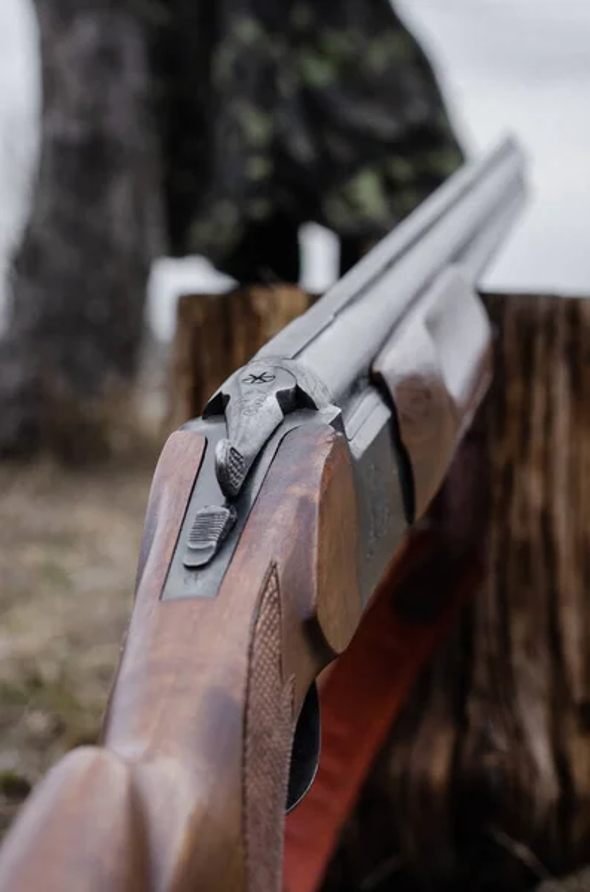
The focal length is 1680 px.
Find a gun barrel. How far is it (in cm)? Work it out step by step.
Position in the image: (406, 271)
Endpoints: (305, 363), (522, 161)
Span in pixels = √((522 − 305)² + (363 − 161)²) = 296 px
Physical span ≈ 12.0 cm
Distance from the camera = focal length × physical span ÷ span in pixels = 1680 × 12.0 ÷ 296 = 68.1 cm
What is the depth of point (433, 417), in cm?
61.3
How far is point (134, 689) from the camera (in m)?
0.456
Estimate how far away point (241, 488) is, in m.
0.492
